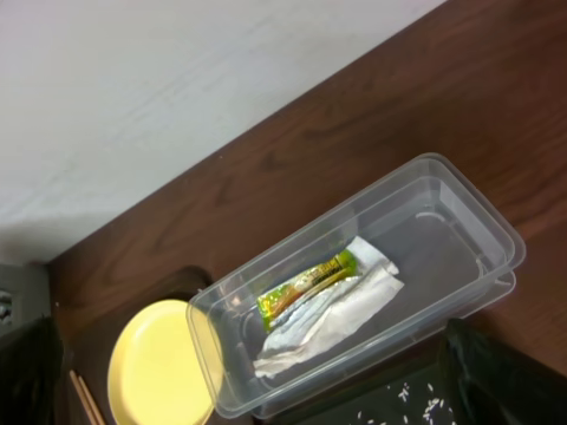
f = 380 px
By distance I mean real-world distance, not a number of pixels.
Point (x=441, y=171) is how far from point (x=154, y=103)? Reply in plain English. -> It's about 37.6 centimetres.
Point (x=230, y=282) is how far from point (x=440, y=306)? Reply in plain English. -> It's about 22.7 centimetres.
Point (x=357, y=21) is how far from point (x=393, y=27)? Reply in plain English. -> It's about 6.8 centimetres.
what is distance of point (x=441, y=171) to the camera
Reply in plain English. -> Estimated at 39.1 centimetres.
How far off is point (x=393, y=27) from whoever took this picture? Reply in plain English. -> The camera is 58.2 centimetres from point (x=393, y=27).
distance from camera to point (x=154, y=103)? Reply in plain English. -> The camera is 52.0 centimetres from point (x=154, y=103).
From where the camera is, is point (x=440, y=306) the more distant one compared to point (x=357, y=21)? (yes/no) -> No.
Point (x=230, y=282) and point (x=385, y=74): which is further from the camera? Reply in plain English. -> The farther one is point (x=385, y=74).
